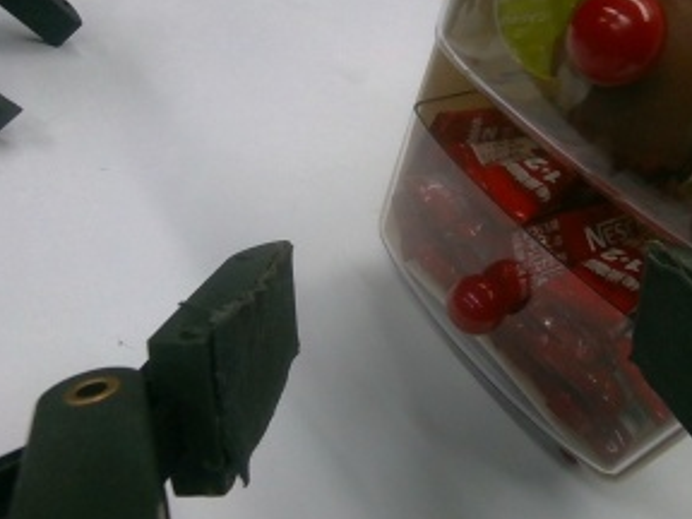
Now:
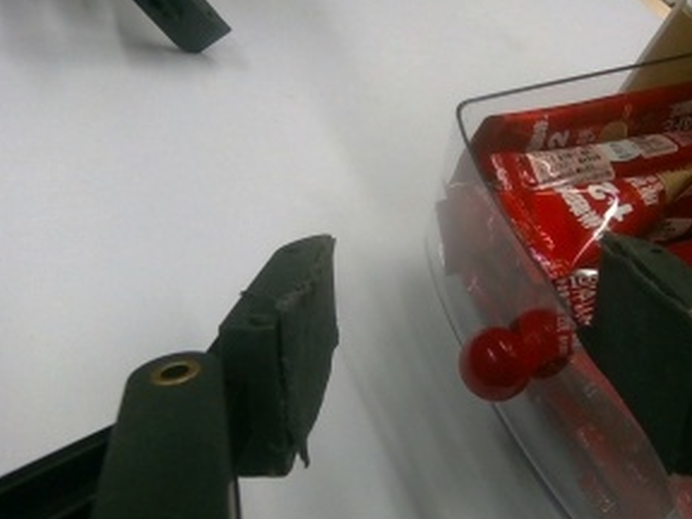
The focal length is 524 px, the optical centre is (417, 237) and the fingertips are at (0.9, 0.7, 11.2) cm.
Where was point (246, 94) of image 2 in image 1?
[54, 174]
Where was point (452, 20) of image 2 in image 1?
[287, 62]
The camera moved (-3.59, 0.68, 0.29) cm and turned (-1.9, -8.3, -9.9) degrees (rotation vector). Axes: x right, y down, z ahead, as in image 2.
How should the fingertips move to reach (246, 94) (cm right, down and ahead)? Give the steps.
Same point in image 1: (54, 174)
Lens distortion: small
With the camera's turn undone = (54, 174) rotated by (1.9, 8.3, 9.9) degrees = (171, 111)
Parallax in x = 171 - 246 = -75 px
Pixels from centre = 171 - 417 = -246 px
Depth = (focal length × move right - pixels from centre × move ahead) / parallax = (524 × (-3.59) - (-246) × 0.29) / (-75) = (-1881.16 - (-71.34)) / (-75) = -1809.82 / (-75) = 24.1 cm
Right of the camera = (x - centre x) × depth / focal length = (246 - 417) × 24.1 / 524 = -7.9 cm
Down from the camera = (y - centre y) × depth / focal length = (94 - 237) × 24.1 / 524 = -6.6 cm
From the fingertips = (right, down, depth) - fingertips = (-7.9, -6.6, 24.1) - (0.9, 0.7, 11.2) = (-8.8, -7.3, 12.9) cm
Would the fingertips close on that exact spot? no
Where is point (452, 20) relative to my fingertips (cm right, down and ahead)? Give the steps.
Same point in image 1: (287, 62)
Lens distortion: small
With the camera's turn undone = (287, 62) rotated by (1.9, 8.3, 9.9) degrees = (397, 33)
Parallax in x = 397 - 452 = -55 px
Pixels from centre = 397 - 417 = -20 px
Depth = (focal length × move right - pixels from centre × move ahead) / parallax = (524 × (-3.59) - (-20) × 0.29) / (-55) = (-1881.16 - (-5.8)) / (-55) = -1875.36 / (-55) = 34.1 cm
Right of the camera = (x - centre x) × depth / focal length = (452 - 417) × 34.1 / 524 = 2.3 cm
Down from the camera = (y - centre y) × depth / focal length = (20 - 237) × 34.1 / 524 = -14.1 cm
From the fingertips = (right, down, depth) - fingertips = (2.3, -14.1, 34.1) - (0.9, 0.7, 11.2) = (1.4, -14.8, 22.9) cm
Would the fingertips close on that exact spot? no
